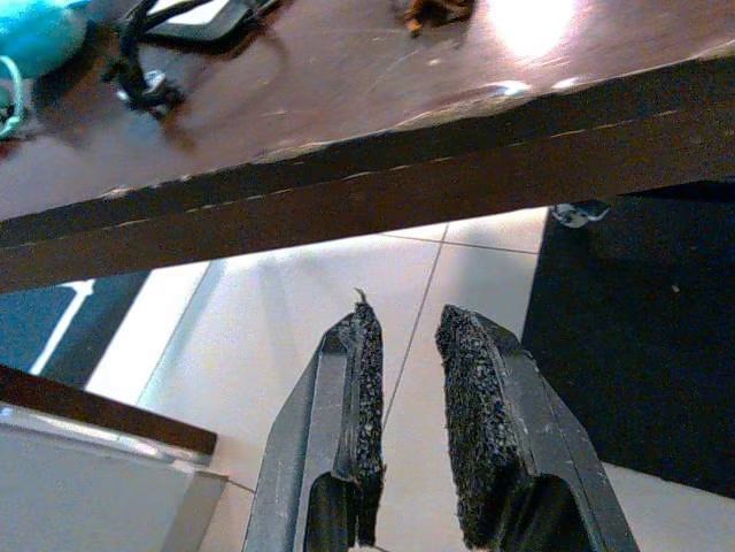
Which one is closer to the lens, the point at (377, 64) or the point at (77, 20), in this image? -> the point at (377, 64)
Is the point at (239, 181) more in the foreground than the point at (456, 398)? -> no
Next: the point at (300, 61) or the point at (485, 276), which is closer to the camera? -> the point at (300, 61)
